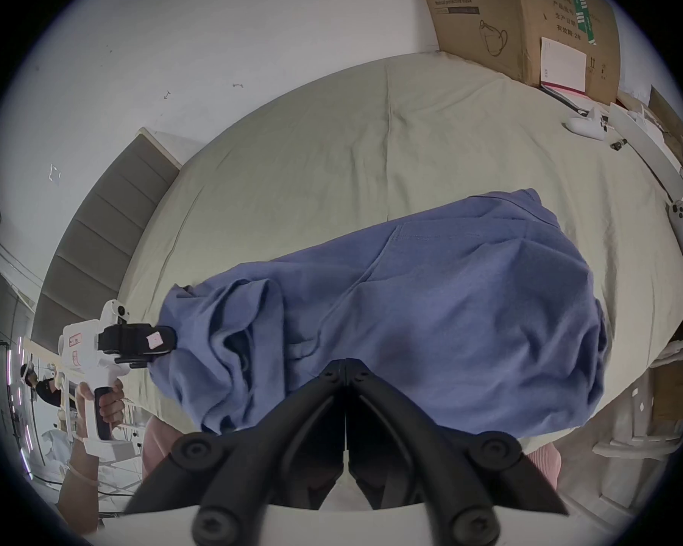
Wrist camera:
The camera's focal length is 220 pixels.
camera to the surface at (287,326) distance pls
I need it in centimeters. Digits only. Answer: 19.0
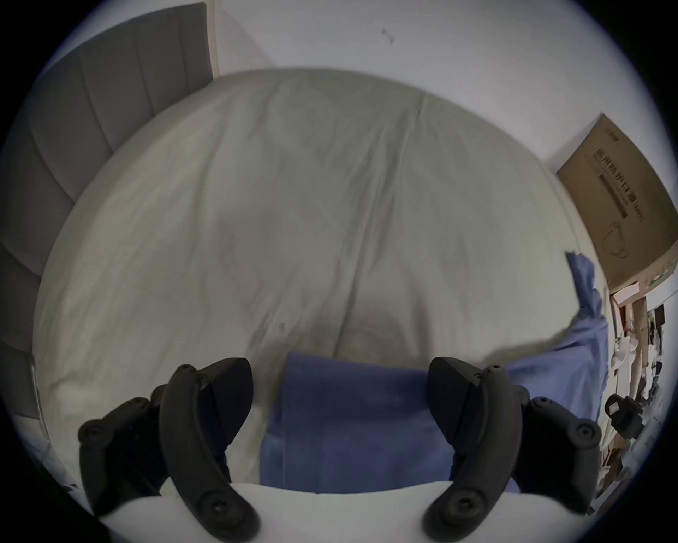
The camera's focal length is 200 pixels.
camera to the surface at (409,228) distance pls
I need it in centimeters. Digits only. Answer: 15.7
